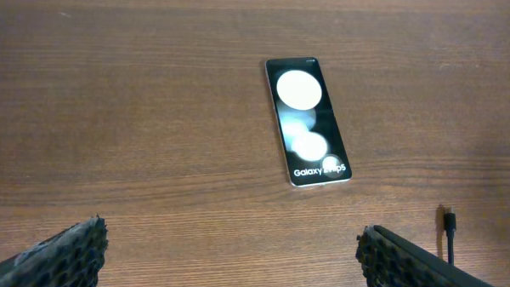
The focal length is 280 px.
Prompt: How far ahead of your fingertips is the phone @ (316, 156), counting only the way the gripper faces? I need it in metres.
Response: 0.199 m

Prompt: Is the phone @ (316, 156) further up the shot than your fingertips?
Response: yes

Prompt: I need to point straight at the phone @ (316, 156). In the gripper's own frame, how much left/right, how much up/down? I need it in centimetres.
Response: 8.8 cm to the right; 8.0 cm down

